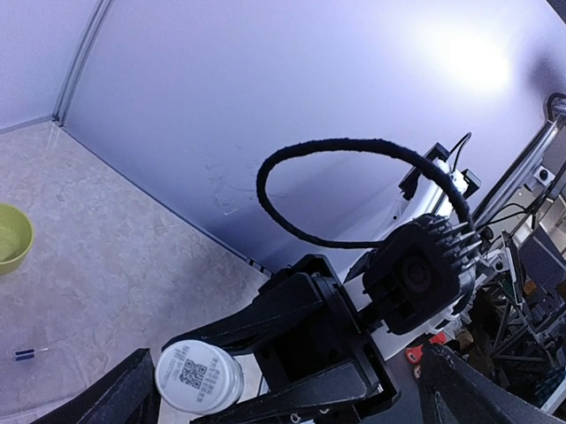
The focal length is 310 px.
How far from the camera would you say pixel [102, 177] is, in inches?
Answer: Depth: 23.2 inches.
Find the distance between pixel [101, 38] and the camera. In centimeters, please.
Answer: The depth is 59.4 centimeters.
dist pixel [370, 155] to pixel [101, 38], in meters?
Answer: Straight line: 0.705 meters.
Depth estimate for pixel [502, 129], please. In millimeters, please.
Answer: It's roughly 571 millimeters from the lens.
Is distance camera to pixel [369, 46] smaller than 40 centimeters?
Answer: No.
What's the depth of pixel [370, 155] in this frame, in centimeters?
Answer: The camera is 63.7 centimeters from pixel [370, 155].
